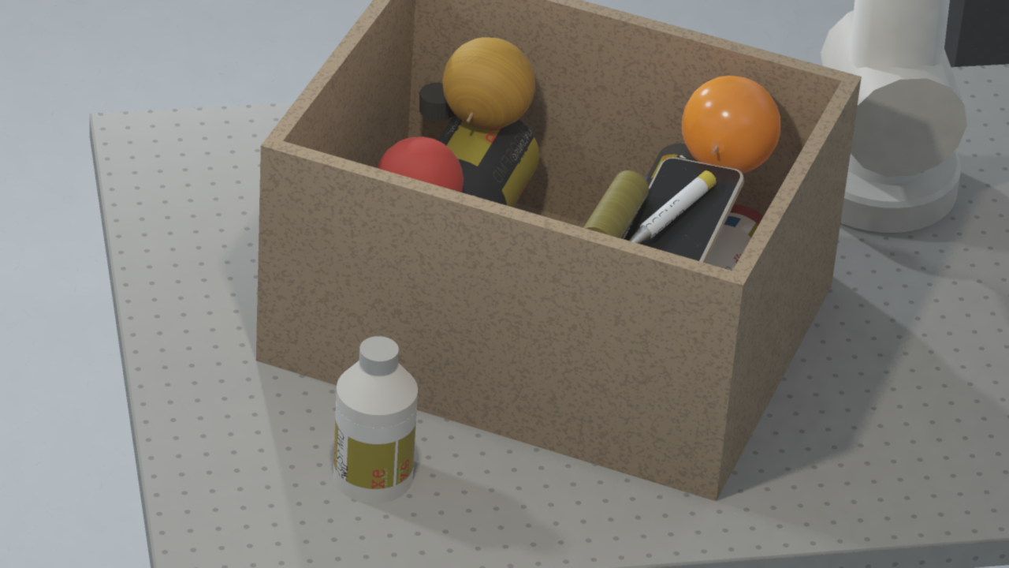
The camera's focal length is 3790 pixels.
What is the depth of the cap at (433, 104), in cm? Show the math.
Real size ≈ 3.3 cm
Edges: (426, 85), (440, 120)
Size in pixels = √((440 - 426)² + (120 - 85)²) = 38 px
Depth = focal length × real size / size in pixels = 3790 × 3.3 / 38 = 329.1 cm
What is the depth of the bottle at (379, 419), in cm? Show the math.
Real size ≈ 6.2 cm
Edges: (335, 417), (415, 421)
Size in pixels = √((415 - 335)² + (421 - 417)²) = 80 px
Depth = focal length × real size / size in pixels = 3790 × 6.2 / 80 = 293.7 cm
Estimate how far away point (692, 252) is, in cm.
302.1
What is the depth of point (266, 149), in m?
2.97
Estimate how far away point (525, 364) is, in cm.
299.6
